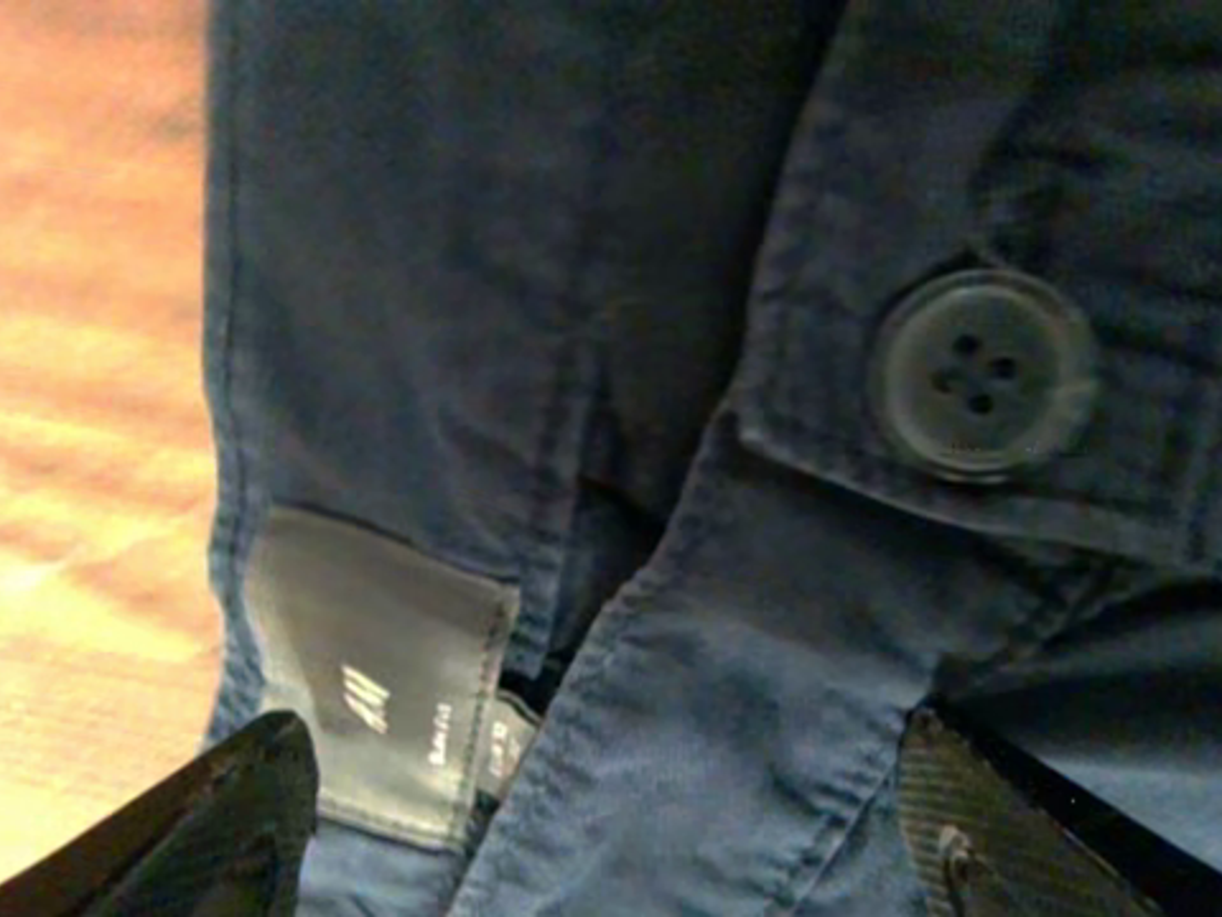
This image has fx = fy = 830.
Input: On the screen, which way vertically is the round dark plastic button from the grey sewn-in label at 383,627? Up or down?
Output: Up.
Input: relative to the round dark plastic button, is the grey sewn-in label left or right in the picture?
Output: Left.
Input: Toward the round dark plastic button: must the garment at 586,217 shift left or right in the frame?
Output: Right.
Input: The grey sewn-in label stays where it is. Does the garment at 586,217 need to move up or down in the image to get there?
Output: Down.
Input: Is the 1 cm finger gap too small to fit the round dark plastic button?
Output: Yes.
